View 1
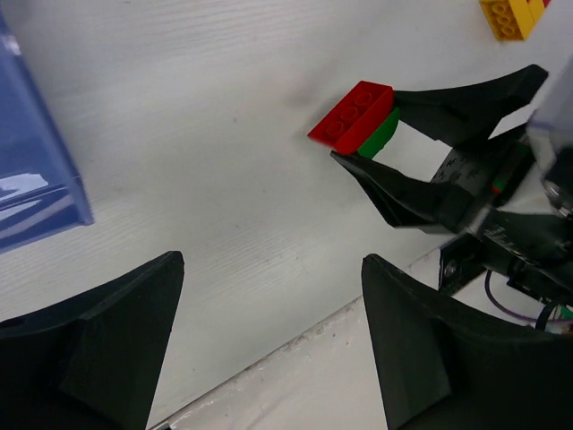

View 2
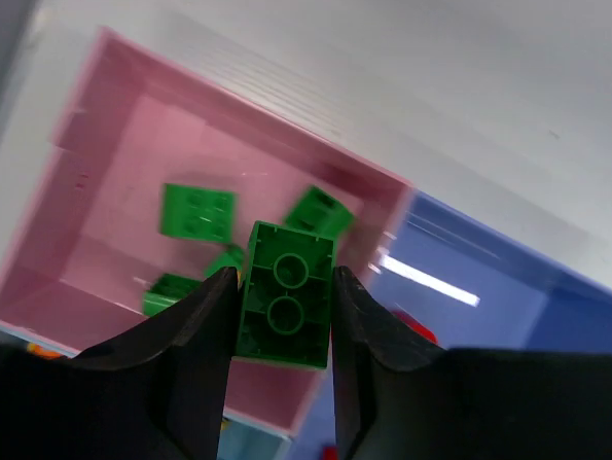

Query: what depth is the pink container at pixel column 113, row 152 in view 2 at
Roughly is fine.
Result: about 0.25m
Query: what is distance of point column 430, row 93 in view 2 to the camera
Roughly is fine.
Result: about 0.28m
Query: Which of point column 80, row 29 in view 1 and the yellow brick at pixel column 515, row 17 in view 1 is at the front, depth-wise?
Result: point column 80, row 29 in view 1
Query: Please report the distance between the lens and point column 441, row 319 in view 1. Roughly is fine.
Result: about 0.08m
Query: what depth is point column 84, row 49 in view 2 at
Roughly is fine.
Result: about 0.24m
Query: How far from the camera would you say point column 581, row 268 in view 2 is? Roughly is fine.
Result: about 0.31m
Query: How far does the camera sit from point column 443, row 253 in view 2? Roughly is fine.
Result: about 0.29m
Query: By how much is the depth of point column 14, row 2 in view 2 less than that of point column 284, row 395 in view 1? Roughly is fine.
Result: 0.20m
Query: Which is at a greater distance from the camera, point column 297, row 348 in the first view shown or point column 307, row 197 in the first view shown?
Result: point column 297, row 348 in the first view shown
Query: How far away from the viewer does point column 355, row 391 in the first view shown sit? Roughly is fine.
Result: about 0.53m
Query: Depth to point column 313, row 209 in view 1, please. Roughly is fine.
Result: about 0.35m
